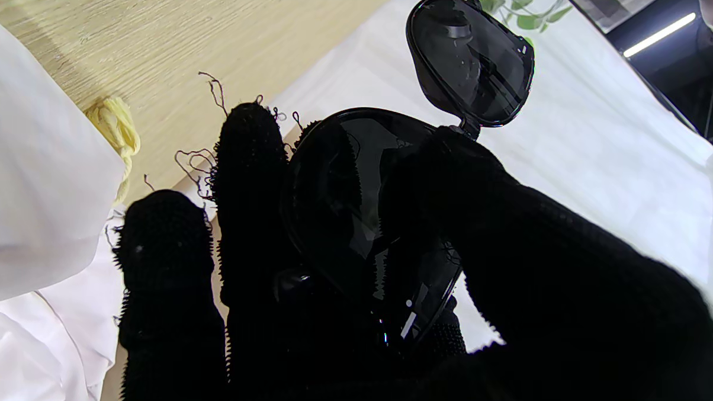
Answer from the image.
- How far is pixel (539,156) from me, looking through this camera?
a: 23 cm
b: 74 cm
c: 41 cm
d: 131 cm
- b
- Out of pixel (600,99) and pixel (523,182), which is closer in?
a: pixel (600,99)
b: pixel (523,182)
- b
- Straight-line distance, pixel (600,99) to pixel (23,300)?
a: 121 cm
b: 79 cm
- a
